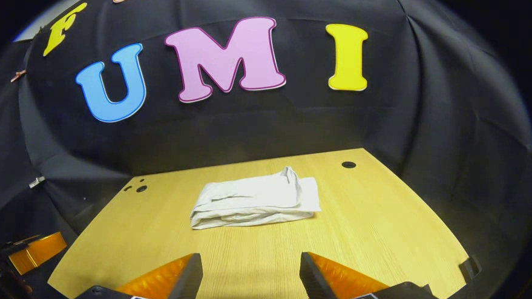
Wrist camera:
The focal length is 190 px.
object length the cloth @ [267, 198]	34.4 centimeters.
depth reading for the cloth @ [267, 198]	49.1 centimeters.
